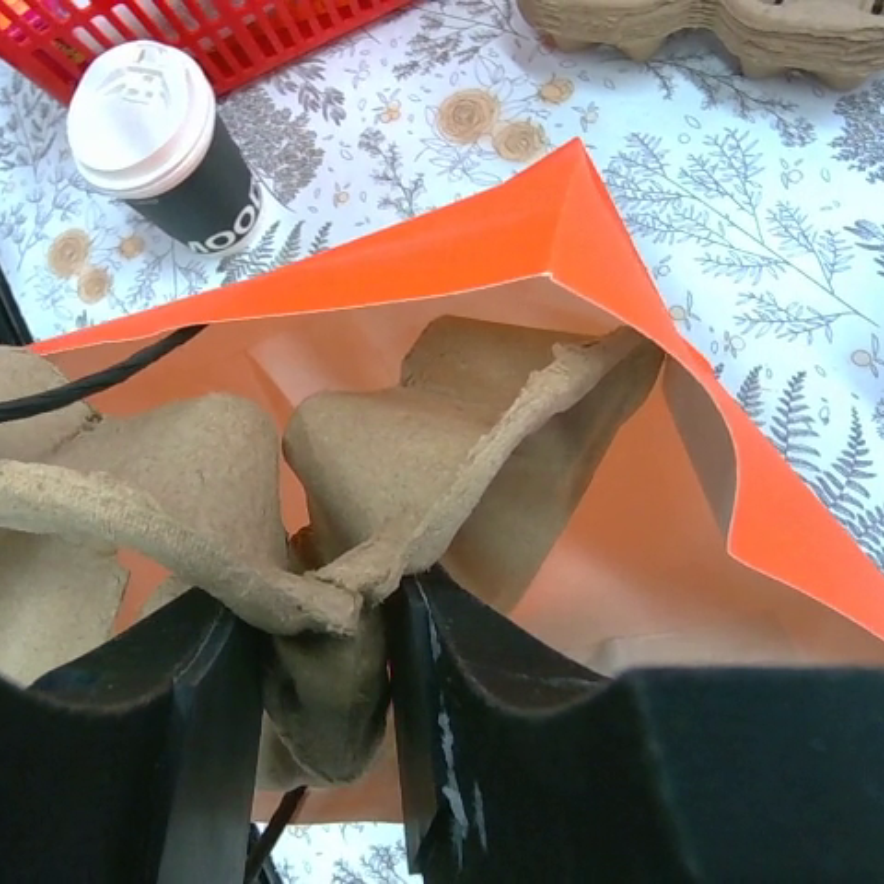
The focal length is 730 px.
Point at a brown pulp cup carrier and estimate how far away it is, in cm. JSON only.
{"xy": [840, 41], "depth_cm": 33.5}
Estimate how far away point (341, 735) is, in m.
0.12
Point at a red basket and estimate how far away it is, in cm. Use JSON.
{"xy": [50, 37], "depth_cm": 43.6}
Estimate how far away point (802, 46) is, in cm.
34.6
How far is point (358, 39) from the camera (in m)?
0.50
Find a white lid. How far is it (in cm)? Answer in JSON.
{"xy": [140, 124], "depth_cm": 38.7}
